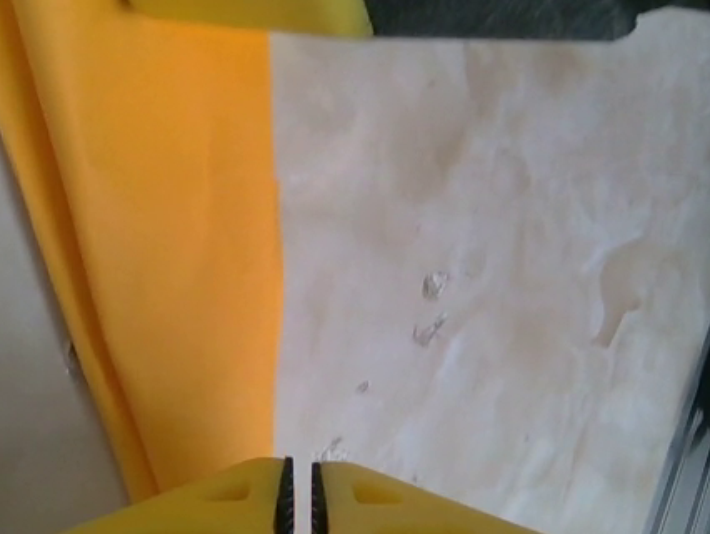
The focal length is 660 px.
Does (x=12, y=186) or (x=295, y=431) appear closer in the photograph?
(x=12, y=186)

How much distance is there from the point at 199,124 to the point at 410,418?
0.08 m

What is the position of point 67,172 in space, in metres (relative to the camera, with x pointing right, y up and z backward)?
(-0.040, 0.013, -0.089)

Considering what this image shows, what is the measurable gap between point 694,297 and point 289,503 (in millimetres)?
243

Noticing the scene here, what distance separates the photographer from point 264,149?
0.12 metres

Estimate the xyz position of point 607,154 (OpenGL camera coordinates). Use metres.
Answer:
(0.081, 0.037, -0.218)

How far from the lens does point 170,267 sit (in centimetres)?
10.2

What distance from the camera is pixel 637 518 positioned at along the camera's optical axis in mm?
238

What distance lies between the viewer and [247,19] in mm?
85

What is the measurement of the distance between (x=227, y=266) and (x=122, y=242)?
0.02m

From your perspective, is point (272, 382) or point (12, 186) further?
point (272, 382)

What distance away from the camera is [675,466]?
0.26 meters

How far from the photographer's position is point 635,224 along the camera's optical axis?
0.23 m

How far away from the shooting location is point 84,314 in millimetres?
93

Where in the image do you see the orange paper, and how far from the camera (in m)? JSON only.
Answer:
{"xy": [160, 231], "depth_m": 0.100}

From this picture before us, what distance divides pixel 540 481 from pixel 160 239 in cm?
13.7

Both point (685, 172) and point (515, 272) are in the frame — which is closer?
point (515, 272)

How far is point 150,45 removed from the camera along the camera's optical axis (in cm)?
9.8
